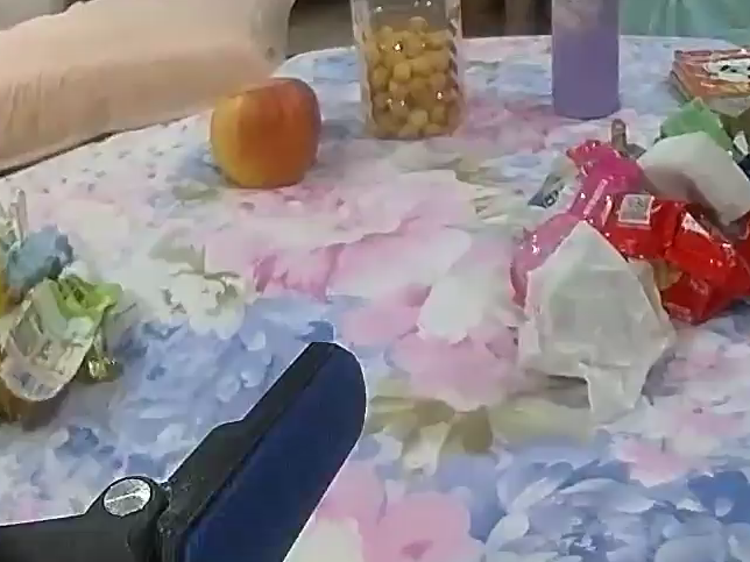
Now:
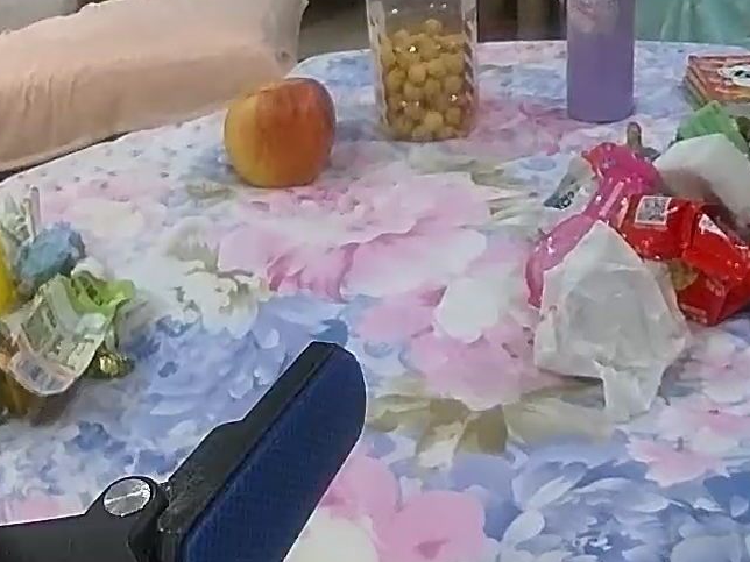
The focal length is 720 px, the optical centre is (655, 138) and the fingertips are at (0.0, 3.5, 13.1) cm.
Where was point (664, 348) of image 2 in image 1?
[647, 347]
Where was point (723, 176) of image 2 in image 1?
[707, 174]
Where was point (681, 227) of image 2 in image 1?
[664, 226]
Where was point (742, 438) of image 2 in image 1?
[725, 437]
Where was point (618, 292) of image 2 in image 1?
[601, 292]
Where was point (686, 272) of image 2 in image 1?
[670, 271]
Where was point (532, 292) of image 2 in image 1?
[517, 292]
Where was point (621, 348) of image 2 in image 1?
[604, 348]
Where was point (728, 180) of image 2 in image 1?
[712, 178]
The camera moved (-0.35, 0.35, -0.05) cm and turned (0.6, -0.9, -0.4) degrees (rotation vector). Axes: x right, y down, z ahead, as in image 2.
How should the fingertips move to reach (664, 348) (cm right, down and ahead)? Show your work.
Same point in image 1: (647, 347)
Lens distortion: small
With the camera's turn undone = (647, 347) rotated by (-0.6, 0.9, 0.4) degrees = (657, 355)
Disparity in x = 657 - 664 = -7 px, too small to triangulate
Depth by eye: about 31.8 cm
Right of the camera: about 0.4 cm
Down from the camera: about 9.6 cm
From the fingertips = (right, down, depth) - fingertips = (0.4, 9.6, 31.8) - (0.0, 3.5, 13.1) = (0.4, 6.1, 18.7) cm
Between the fingers? no
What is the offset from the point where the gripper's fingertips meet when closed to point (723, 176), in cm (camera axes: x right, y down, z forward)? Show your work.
Same point in image 1: (707, 174)
Lens distortion: small
With the camera's turn undone = (707, 174) rotated by (-0.6, 0.9, 0.4) degrees = (718, 182)
Disparity in y = 182 - 176 = 6 px, too small to triangulate
Depth by eye: about 37.4 cm
Right of the camera = (x - centre x) * depth / focal length = (723 - 655) * 37.4 / 720 = 3.5 cm
Down from the camera = (y - centre y) * depth / focal length = (176 - 138) * 37.4 / 720 = 2.0 cm
From the fingertips = (right, down, depth) - fingertips = (3.5, 2.0, 37.4) - (0.0, 3.5, 13.1) = (3.5, -1.5, 24.3) cm
Between the fingers? no
